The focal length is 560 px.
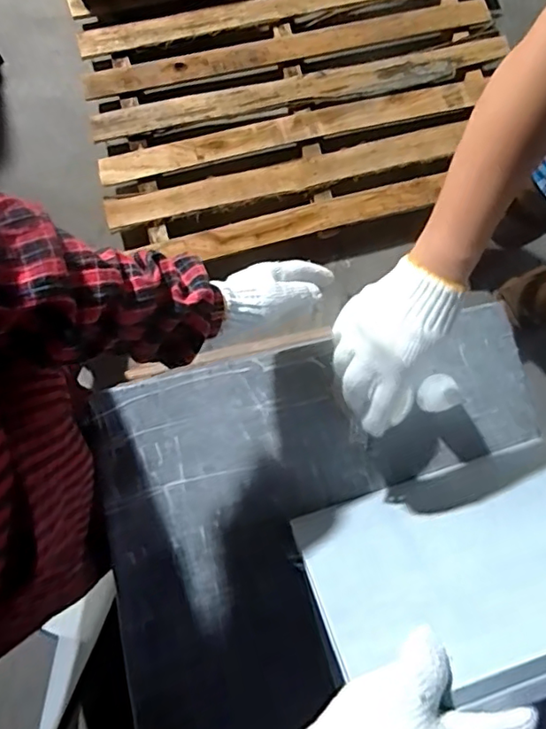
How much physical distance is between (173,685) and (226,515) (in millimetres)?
154

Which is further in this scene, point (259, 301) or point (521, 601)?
point (259, 301)

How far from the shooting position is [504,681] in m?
0.38

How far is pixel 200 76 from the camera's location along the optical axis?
1.16m

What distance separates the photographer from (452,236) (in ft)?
1.52

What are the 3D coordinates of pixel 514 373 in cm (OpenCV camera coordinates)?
(28.8, 0.0, 69.4)

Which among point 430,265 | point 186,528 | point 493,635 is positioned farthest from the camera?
point 186,528

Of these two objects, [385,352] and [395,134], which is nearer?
[385,352]

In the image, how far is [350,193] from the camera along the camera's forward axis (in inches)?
46.47

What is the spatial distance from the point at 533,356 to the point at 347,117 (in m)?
0.68

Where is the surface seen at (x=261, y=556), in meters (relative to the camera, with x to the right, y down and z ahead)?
(-0.013, 0.191, 0.667)

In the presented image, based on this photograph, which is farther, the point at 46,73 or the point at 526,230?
the point at 46,73

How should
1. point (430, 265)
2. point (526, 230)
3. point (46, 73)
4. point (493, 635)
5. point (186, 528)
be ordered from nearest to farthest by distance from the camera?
point (493, 635)
point (430, 265)
point (186, 528)
point (526, 230)
point (46, 73)

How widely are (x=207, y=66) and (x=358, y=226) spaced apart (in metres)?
0.50

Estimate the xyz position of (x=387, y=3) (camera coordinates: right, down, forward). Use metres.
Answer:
(0.275, -0.851, 1.160)

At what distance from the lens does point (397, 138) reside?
1176 millimetres

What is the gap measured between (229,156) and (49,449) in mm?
901

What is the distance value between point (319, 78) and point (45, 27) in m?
0.67

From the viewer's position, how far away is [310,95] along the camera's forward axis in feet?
3.80

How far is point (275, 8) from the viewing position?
1124 mm

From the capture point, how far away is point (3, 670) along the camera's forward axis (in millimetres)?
1264

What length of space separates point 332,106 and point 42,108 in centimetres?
70.7

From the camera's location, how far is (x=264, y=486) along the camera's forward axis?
67.3 centimetres
